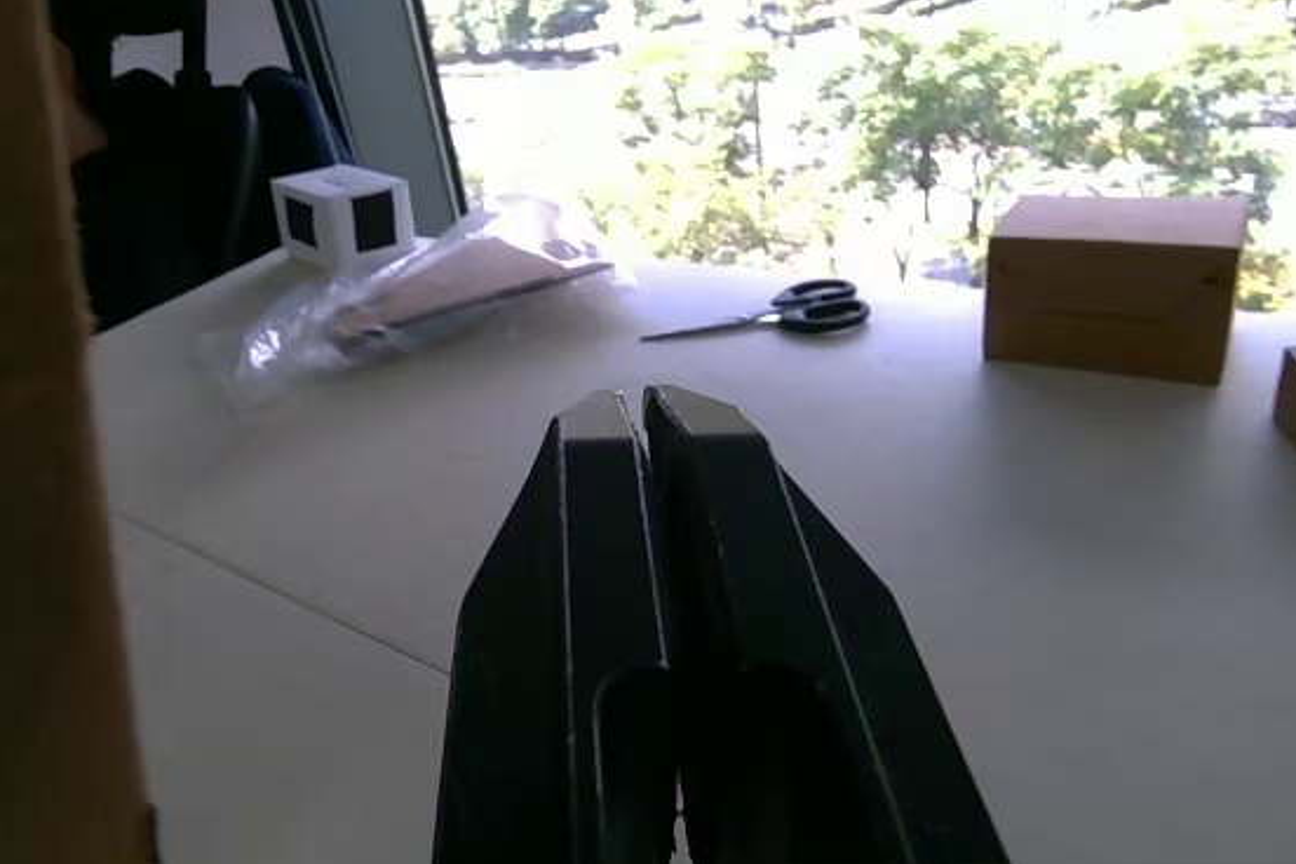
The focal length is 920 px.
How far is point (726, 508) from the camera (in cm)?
7.1
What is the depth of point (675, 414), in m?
0.086
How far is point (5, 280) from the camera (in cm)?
7.1
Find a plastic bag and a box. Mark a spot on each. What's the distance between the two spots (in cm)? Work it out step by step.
Plastic bag: pixel (524, 247), depth ~ 62.9 cm
Box: pixel (1156, 285), depth ~ 41.3 cm
Gap in the image plane ~ 30.0 cm
Depth gap = 62.9 - 41.3 = 21.6 cm
Straight-line distance = sqrt(gap in the image plane**2 + depth gap**2) = sqrt(30.0**2 + 21.6**2) = 37.0 cm
